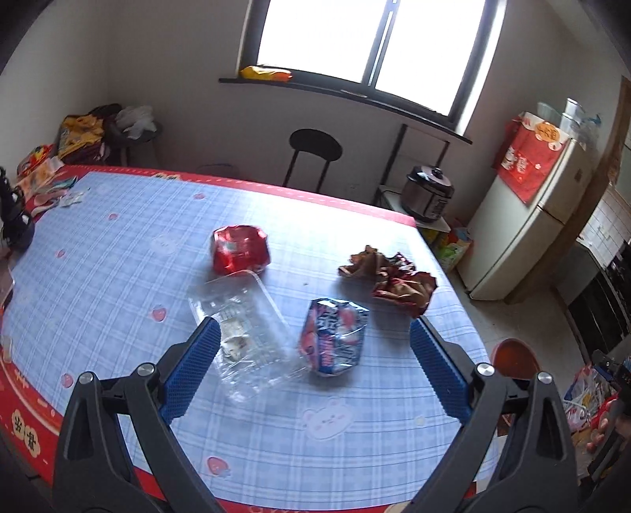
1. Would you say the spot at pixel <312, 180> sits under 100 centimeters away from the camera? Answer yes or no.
No
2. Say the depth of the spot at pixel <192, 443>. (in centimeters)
19.1
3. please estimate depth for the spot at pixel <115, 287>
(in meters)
0.304
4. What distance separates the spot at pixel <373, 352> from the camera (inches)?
13.2
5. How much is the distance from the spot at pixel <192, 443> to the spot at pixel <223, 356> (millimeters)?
130
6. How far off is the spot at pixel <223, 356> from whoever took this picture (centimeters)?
28.6
